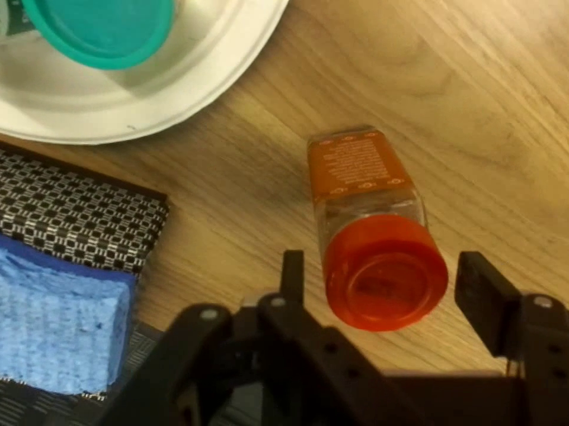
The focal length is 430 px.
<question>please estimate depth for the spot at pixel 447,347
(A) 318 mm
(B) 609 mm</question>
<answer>(A) 318 mm</answer>
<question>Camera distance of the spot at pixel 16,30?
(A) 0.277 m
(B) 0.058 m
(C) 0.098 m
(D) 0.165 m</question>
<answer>(D) 0.165 m</answer>
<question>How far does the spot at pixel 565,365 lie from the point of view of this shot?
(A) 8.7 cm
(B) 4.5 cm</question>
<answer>(A) 8.7 cm</answer>
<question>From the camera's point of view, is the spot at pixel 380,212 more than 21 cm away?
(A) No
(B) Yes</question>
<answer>(A) No</answer>
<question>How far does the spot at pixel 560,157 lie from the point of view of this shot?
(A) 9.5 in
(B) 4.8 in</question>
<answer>(A) 9.5 in</answer>
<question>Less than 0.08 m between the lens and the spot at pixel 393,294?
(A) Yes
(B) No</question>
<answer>(B) No</answer>
